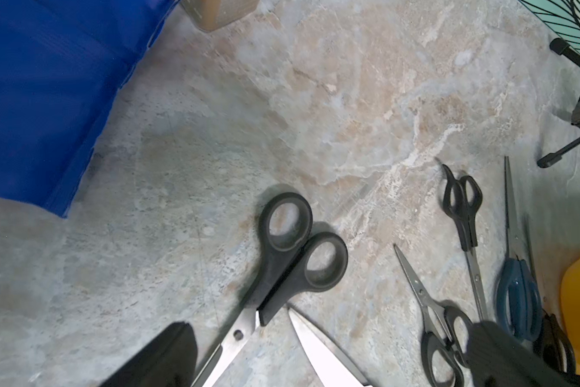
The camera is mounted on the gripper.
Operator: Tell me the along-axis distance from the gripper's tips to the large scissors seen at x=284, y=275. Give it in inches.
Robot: 2.5 inches.
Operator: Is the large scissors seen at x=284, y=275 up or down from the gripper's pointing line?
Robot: Down.
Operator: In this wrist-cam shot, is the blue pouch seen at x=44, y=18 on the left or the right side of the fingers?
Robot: Left.
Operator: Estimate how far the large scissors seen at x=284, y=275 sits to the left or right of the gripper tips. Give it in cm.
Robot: Left: 2.8 centimetres.
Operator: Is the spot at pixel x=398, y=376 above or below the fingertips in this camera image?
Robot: Below.
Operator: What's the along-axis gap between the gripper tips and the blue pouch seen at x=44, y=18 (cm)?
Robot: 6.8 centimetres.
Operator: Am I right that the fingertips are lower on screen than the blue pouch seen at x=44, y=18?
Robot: Yes.
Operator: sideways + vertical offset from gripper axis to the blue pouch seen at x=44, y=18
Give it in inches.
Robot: Left: 4.6 inches, up: 3.5 inches.
